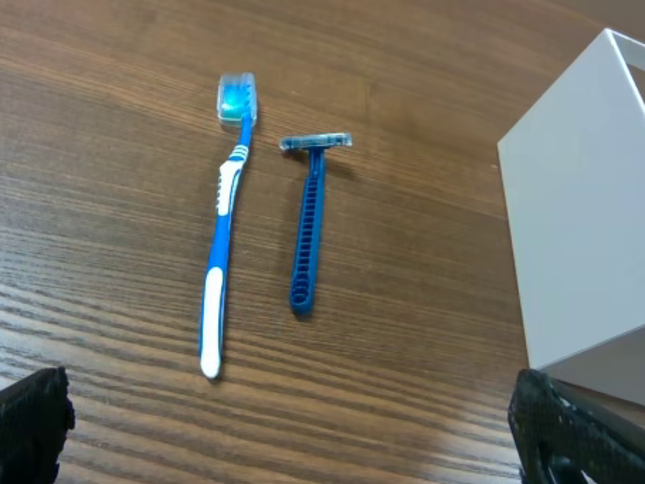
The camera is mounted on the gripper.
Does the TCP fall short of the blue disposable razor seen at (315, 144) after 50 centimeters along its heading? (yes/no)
no
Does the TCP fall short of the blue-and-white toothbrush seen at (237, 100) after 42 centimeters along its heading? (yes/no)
no
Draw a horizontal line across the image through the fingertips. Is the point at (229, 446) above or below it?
In the image, the point at (229, 446) is below the fingertips.
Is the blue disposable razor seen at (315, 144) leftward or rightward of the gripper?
To reach the blue disposable razor seen at (315, 144), the hand has to go right.
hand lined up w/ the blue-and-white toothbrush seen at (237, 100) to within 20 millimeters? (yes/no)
no
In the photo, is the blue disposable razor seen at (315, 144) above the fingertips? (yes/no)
Yes.
